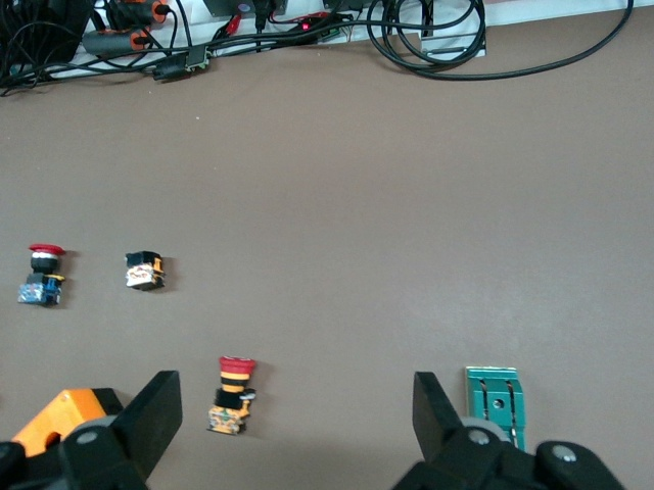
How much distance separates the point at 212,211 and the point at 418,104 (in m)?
0.290

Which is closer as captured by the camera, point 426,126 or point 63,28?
point 426,126

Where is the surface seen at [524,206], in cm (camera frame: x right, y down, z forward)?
(20.7, -4.5, 41.8)

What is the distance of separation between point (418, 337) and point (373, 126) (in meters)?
0.259

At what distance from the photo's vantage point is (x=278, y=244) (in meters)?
0.472

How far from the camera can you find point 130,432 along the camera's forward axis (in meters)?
0.113

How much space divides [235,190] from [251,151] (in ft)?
0.187

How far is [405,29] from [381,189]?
204mm

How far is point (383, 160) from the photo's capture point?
1.545 feet

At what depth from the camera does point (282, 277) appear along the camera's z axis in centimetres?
45.8

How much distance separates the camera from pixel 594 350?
0.365 meters

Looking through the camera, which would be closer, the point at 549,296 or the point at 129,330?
the point at 549,296

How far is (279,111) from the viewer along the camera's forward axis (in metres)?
0.527

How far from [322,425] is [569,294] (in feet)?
0.910

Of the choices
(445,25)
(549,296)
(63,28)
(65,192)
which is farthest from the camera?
(63,28)

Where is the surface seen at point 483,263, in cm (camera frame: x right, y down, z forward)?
(16.0, 1.5, 41.1)

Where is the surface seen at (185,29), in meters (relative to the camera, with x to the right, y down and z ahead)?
(-0.213, -0.325, 0.579)

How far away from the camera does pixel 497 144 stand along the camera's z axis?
0.444 meters

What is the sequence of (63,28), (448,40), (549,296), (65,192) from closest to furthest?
(549,296) → (448,40) → (65,192) → (63,28)

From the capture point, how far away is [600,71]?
1.446ft

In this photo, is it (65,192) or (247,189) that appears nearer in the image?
(247,189)

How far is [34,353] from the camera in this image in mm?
508

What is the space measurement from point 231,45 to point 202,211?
0.253m
